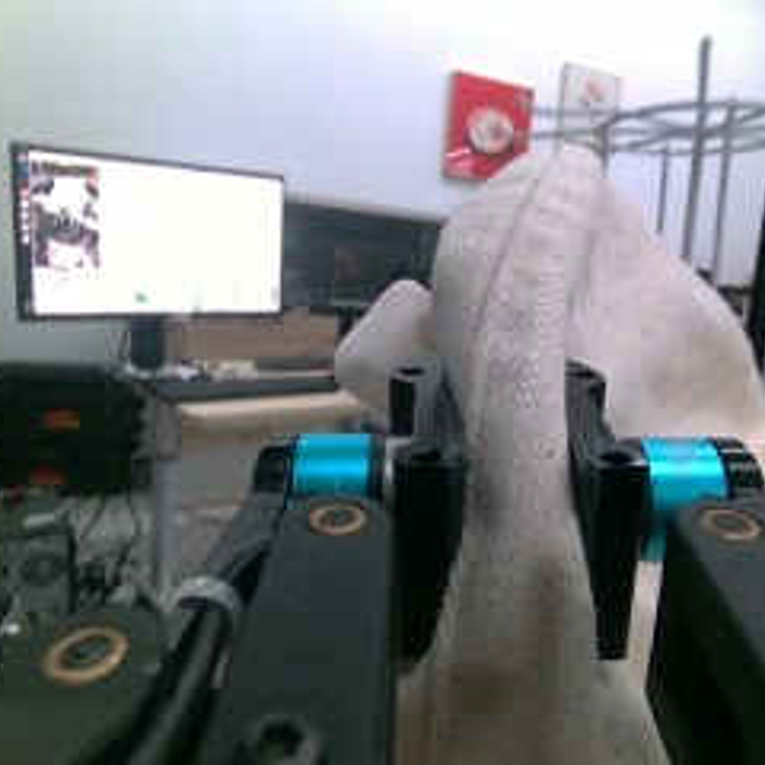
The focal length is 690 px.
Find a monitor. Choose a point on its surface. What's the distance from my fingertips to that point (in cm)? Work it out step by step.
Where the fingertips would meet: pixel (483, 427), depth ≈ 11.4 cm
Monitor: pixel (148, 234), depth ≈ 157.1 cm
Forward = object depth − fingertip depth = 157.1 − 11.4 = 145.7 cm
Right of the fingertips ≈ -63.8 cm
Down from the fingertips ≈ -34.4 cm
Total distance = √(forward² + right² + down²) = √(145.7² + (-63.8)² + (-34.4)²) = 162.7 cm
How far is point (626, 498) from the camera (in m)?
0.086
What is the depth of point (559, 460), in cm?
9.3
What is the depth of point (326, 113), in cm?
302.4
